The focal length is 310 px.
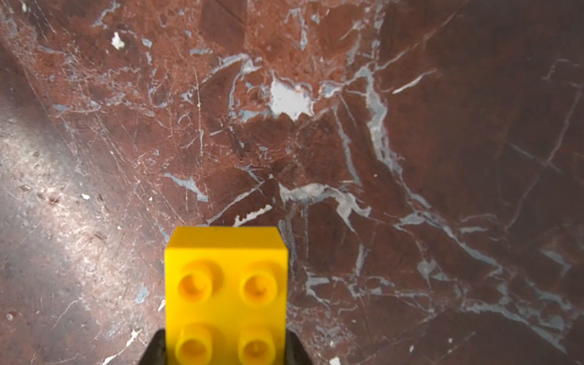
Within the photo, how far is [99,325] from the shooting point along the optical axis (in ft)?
0.436

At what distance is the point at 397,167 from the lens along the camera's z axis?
0.153 meters

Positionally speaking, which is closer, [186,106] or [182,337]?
[182,337]

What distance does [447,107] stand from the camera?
0.505 ft

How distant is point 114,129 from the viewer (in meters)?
0.122

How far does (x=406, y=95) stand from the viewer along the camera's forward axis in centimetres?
14.9

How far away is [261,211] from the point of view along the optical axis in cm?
14.2

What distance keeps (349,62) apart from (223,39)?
55 mm

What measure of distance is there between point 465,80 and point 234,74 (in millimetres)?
101

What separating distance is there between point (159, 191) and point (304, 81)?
0.079 metres

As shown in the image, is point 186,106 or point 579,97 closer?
point 186,106

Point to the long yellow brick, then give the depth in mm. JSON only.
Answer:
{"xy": [225, 285], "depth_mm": 81}

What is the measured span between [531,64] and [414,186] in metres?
0.069

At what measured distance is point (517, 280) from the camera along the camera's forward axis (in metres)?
0.174

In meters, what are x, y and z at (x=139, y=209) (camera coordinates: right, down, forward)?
(-0.069, 0.012, 0.130)

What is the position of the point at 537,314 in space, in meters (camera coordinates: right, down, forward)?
(0.111, 0.057, 0.179)

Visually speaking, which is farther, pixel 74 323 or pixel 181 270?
pixel 74 323

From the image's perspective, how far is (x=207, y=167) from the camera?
0.134m
